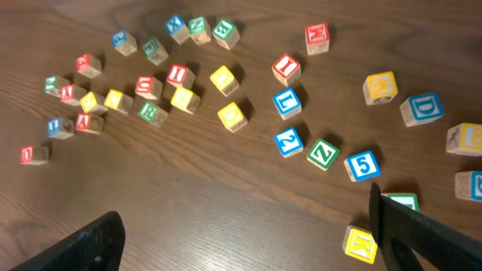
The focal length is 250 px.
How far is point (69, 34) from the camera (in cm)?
53.5
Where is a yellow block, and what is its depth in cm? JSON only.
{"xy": [362, 247], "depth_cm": 27.5}
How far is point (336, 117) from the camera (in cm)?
34.0
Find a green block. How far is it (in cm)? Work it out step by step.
Pixel: (324, 153)
Endpoints: (315, 164), (329, 143)
Apparent size = sqrt((329 - 315)**2 + (164 - 143)**2) = 25 px
Actual size ~ 3.1 cm
Depth = focal length * actual size / apparent size = 250 * 3.1 / 25 = 31.0 cm
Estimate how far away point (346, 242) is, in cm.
29.0
